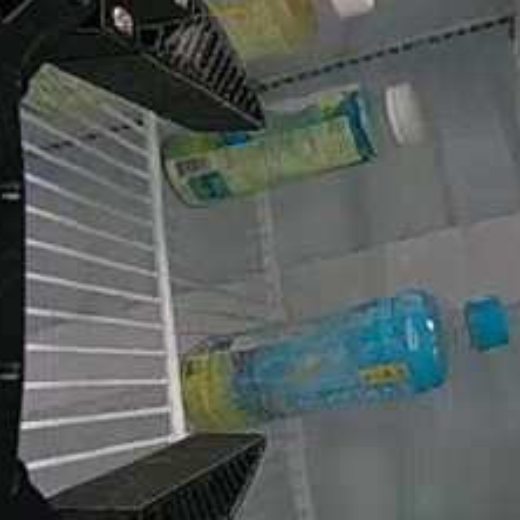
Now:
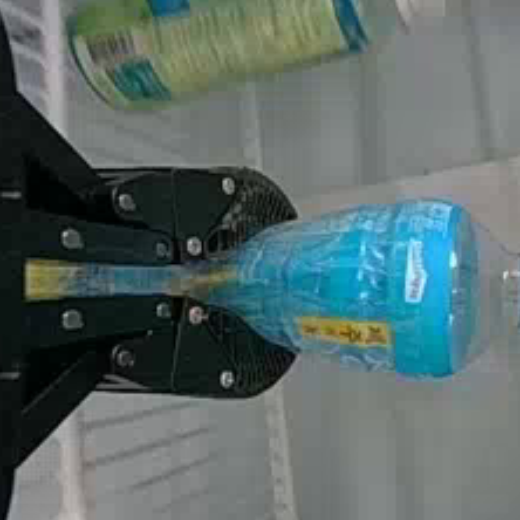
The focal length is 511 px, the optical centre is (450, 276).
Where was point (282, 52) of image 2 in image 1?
[316, 164]
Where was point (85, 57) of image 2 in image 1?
[173, 173]
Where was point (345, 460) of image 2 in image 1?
[354, 472]
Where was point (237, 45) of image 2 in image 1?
[285, 161]
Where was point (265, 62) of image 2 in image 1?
[304, 171]
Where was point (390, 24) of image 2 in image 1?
[389, 144]
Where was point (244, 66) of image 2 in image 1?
[289, 174]
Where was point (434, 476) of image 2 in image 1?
[428, 477]
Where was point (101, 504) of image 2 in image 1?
out of view
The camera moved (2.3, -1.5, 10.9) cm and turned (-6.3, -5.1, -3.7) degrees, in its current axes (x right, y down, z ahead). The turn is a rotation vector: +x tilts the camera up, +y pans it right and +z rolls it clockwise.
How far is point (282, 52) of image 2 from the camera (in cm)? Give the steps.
Match in image 1: (316, 164)
Lens distortion: small
With the camera's turn undone = (316, 164) rotated by (6.3, 5.1, 3.7) degrees = (370, 99)
Parallax in x = 370 − 282 = 88 px
Pixels from centre = 370 − 450 = -80 px
Depth = (focal length × move right − pixels from centre × move ahead) / parallax = (511 × 2.3 − (-80) × 10.9) / 88 = (1175.3 − (-872)) / 88 = 2047.3 / 88 = 23.3 cm
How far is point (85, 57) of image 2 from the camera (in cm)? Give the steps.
Match in image 1: (173, 173)
Lens distortion: small
With the camera's turn undone = (173, 173) rotated by (6.3, 5.1, 3.7) degrees = (231, 103)
Parallax in x = 231 − 85 = 146 px
Pixels from centre = 231 − 450 = -219 px
Depth = (focal length × move right − pixels from centre × move ahead) / parallax = (511 × 2.3 − (-219) × 10.9) / 146 = (1175.3 − (-2387.1)) / 146 = 3562.4 / 146 = 24.4 cm
